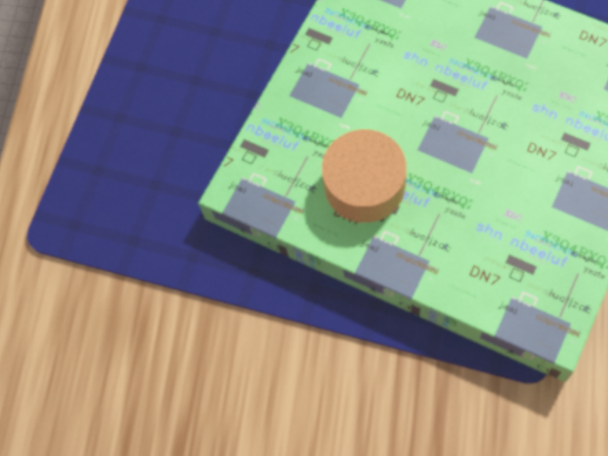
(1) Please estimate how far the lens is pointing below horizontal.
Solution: ~69 degrees
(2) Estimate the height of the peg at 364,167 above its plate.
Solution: ~18 millimetres
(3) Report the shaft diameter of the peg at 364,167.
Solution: ~34 millimetres
